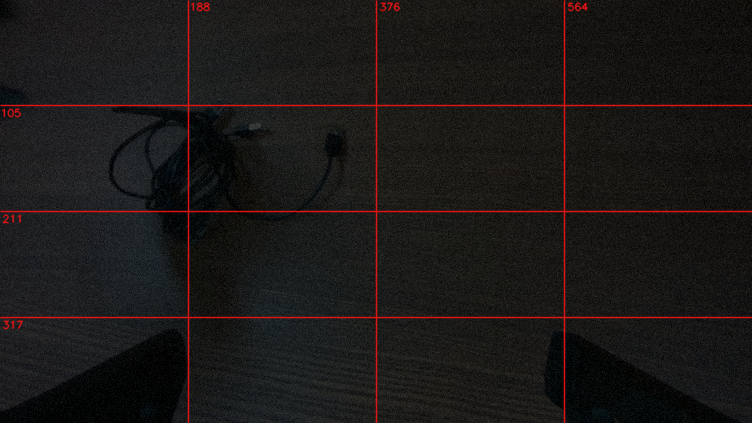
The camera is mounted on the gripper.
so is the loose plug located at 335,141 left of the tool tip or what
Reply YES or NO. YES
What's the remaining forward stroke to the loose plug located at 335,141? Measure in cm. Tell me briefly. 27.3 cm forward.
